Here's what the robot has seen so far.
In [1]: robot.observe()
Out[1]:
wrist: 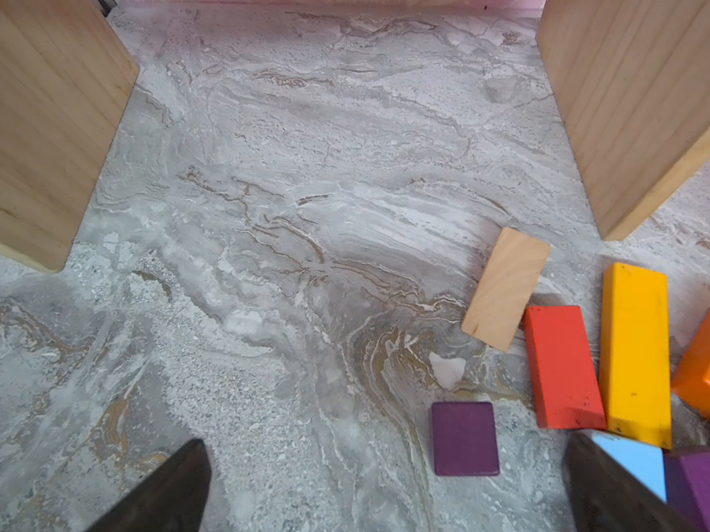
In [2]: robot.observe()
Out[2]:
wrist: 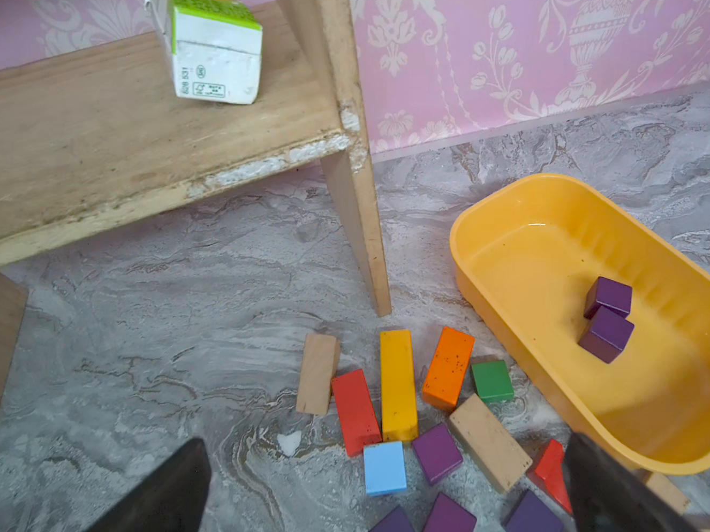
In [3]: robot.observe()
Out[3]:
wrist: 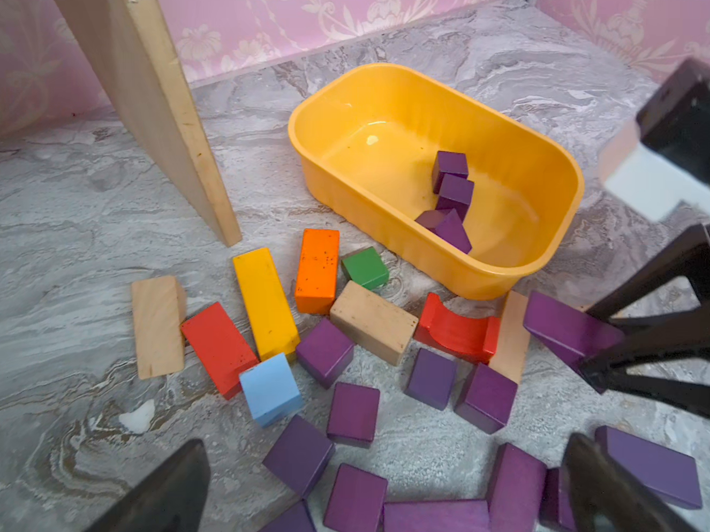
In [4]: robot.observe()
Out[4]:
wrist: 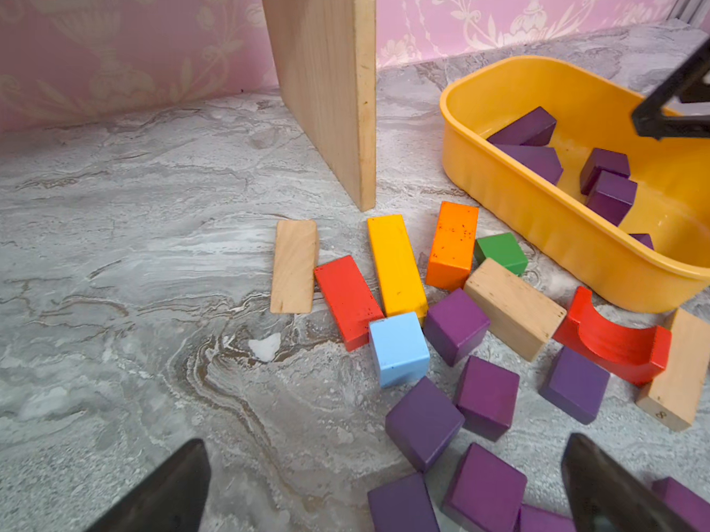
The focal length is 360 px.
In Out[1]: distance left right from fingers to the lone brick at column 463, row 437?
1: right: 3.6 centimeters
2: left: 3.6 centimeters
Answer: 1
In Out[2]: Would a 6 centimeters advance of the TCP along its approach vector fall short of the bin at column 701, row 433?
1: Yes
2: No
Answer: 1
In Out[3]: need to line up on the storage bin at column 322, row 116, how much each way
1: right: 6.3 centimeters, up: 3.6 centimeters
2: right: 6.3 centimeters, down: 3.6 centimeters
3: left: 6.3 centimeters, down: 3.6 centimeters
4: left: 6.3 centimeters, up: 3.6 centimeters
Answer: 4
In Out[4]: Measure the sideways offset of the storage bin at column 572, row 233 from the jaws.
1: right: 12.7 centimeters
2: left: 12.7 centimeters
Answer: 1
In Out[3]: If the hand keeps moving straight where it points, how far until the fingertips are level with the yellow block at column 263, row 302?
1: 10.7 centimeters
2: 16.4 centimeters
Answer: 2
